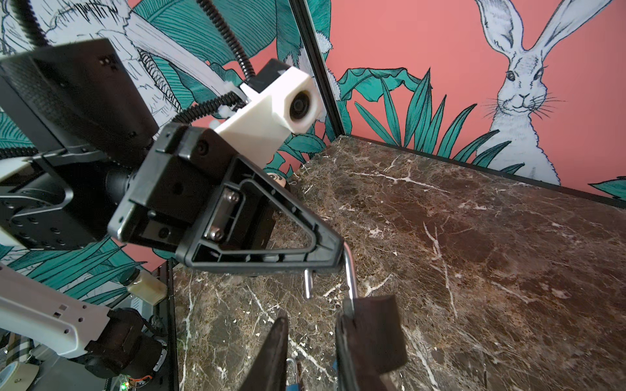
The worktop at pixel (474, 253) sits 14.0in from the camera.
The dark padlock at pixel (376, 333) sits 3.6in from the camera.
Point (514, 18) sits 13.0in from the camera.
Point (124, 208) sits 4.2in from the camera.
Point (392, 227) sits 17.9in from the camera.
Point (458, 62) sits 16.5in from the camera.
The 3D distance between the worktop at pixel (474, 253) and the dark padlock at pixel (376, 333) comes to 14.2in.
